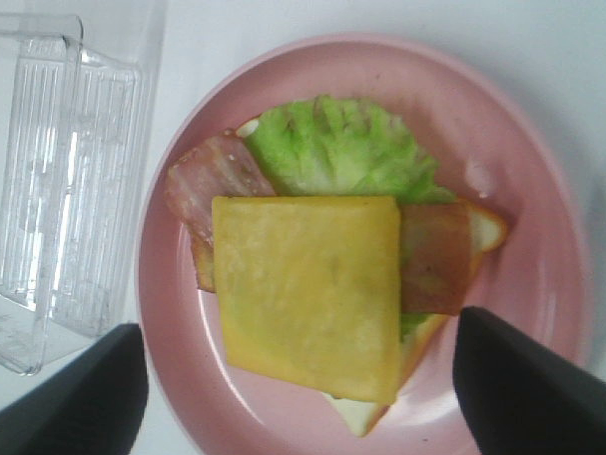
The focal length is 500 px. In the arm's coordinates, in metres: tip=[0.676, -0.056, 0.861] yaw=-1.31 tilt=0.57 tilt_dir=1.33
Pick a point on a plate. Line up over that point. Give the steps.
Plate: at (261, 427)
Where the gripper would land: (391, 283)
Offset right in the image ≈ -0.073 m
Offset up in the image ≈ -0.087 m
Image right, in the arm's axes = (cos(yaw), sin(yaw)) = (cos(-1.31), sin(-1.31)) = (0.258, -0.966)
Image up, in the arm's axes = (-sin(yaw), cos(yaw)) = (0.966, 0.258)
Move = offset right * image right + offset up * image up = -0.073 * (0.258, -0.966) + (-0.087) * (0.966, 0.258) = (-0.103, 0.048) m
Target = tip + move = (0.676, -0.056) + (-0.103, 0.048) = (0.573, -0.008) m
Length of the move = sqrt((-0.103)^2 + 0.048^2) = 0.114 m
Lined up before moving (within 0.02 m)? 0.114 >= 0.02, so no
